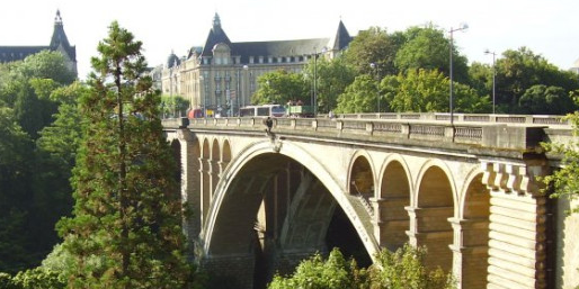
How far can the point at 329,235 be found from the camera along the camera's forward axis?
50262 mm

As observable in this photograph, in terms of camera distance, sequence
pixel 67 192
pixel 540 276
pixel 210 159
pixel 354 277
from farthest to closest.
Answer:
1. pixel 67 192
2. pixel 210 159
3. pixel 354 277
4. pixel 540 276

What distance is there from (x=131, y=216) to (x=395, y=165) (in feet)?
28.6

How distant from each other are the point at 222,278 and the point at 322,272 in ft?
112

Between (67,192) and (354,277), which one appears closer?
(354,277)

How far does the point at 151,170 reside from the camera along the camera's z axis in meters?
23.7

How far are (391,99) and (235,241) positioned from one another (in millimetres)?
19450

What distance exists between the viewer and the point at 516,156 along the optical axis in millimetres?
16042

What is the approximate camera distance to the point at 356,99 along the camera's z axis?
59.7 m

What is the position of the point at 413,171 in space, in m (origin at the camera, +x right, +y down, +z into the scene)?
(3.65, 0.79, 21.67)

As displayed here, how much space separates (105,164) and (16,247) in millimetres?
36801

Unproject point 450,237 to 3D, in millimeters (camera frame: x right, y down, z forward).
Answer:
(4702, 2744, 21736)

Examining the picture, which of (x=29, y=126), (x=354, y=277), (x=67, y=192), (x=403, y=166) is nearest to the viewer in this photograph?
(x=354, y=277)

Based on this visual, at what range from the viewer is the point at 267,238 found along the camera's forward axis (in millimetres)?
51301

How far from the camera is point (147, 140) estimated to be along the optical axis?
23.9m

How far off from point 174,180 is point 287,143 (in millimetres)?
10875

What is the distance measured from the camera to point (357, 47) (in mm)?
78244

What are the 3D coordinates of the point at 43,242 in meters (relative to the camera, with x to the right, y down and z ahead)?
(-20.73, 8.26, 60.38)

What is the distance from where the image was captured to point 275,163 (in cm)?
4329

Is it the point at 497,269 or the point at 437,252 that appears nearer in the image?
the point at 497,269

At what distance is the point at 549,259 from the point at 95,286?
1331cm

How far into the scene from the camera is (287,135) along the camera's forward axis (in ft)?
112

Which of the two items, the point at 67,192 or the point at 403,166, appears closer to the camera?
the point at 403,166
